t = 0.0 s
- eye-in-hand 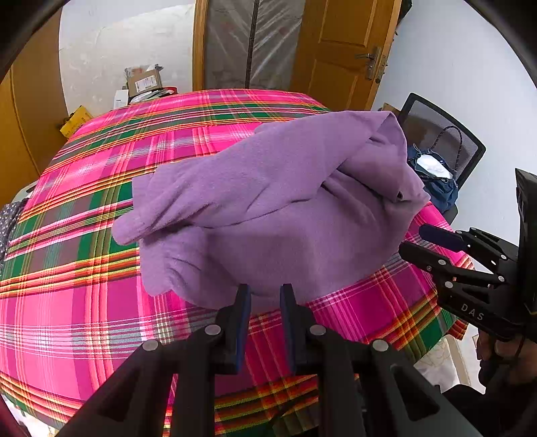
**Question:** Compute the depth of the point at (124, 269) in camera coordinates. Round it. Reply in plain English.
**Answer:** About 16 centimetres.

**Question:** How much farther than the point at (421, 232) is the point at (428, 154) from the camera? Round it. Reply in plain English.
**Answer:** That's about 41 centimetres.

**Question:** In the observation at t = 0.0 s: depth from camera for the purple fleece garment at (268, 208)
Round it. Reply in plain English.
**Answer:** Around 20 centimetres.

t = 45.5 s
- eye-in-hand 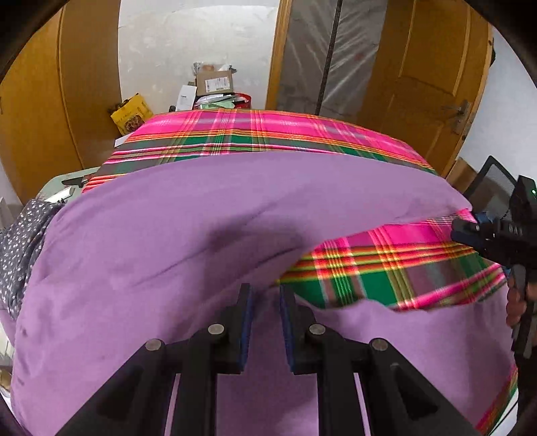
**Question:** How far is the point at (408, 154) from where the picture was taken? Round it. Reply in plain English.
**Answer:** Maybe 44 centimetres.

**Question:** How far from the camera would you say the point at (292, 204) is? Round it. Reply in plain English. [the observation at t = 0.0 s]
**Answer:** That's 22 centimetres.

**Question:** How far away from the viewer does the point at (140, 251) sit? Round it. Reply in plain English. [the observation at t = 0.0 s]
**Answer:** I'd say 16 centimetres.

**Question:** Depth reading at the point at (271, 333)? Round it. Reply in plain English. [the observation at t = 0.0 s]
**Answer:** Around 15 centimetres.

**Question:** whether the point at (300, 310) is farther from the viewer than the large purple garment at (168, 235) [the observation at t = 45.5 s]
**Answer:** no

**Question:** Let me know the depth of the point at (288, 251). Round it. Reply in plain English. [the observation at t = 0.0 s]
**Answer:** The point at (288, 251) sits about 19 centimetres away.

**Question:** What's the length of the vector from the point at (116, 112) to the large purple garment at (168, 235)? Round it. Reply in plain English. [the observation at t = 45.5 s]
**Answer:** I get 119 centimetres.

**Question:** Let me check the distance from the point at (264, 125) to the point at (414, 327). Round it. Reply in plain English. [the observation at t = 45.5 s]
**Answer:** That's roughly 41 centimetres.

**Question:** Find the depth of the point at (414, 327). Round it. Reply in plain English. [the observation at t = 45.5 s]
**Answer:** I'd estimate 12 centimetres.

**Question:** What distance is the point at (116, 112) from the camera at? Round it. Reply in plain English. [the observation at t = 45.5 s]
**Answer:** Depth: 77 centimetres.

